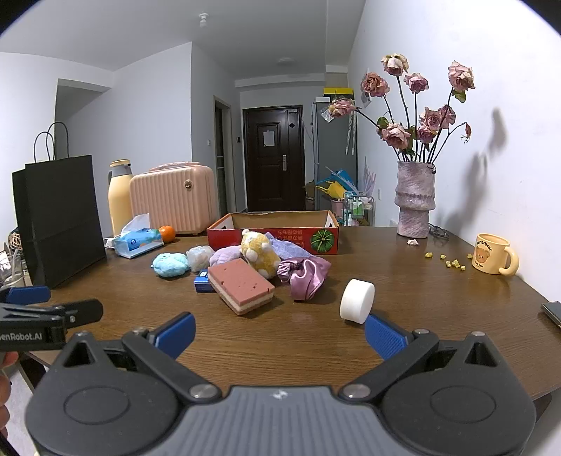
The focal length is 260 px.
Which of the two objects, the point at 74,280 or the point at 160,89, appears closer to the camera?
the point at 74,280

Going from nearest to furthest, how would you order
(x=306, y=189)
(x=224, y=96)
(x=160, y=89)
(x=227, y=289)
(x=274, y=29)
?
(x=227, y=289), (x=274, y=29), (x=160, y=89), (x=224, y=96), (x=306, y=189)

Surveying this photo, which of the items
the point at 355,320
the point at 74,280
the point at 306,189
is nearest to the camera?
the point at 355,320

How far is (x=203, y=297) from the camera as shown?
0.457 m

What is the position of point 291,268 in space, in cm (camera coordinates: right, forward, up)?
(1.7, 43.8, -2.6)

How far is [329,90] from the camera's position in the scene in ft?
9.686

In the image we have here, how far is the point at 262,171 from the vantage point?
5.060 m

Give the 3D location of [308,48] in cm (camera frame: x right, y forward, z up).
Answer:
(39.2, 288.5, 294.8)

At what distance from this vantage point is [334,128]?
3.003 metres

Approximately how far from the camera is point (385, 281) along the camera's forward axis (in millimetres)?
491

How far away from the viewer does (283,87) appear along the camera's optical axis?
171.62 inches

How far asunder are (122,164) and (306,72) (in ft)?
14.408

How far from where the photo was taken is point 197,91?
2787mm

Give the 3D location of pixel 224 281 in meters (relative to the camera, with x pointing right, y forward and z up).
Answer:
(-0.092, 0.417, -0.045)

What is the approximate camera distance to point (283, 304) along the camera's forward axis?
1.408 feet

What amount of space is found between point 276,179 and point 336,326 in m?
4.978

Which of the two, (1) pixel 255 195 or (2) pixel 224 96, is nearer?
(2) pixel 224 96

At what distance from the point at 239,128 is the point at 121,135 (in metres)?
2.407

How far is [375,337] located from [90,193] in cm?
82.7

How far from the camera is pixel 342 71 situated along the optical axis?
126.25 inches

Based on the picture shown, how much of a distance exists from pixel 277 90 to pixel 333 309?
516.3 cm

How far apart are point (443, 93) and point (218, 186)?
3575mm

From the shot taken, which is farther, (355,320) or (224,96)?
(224,96)
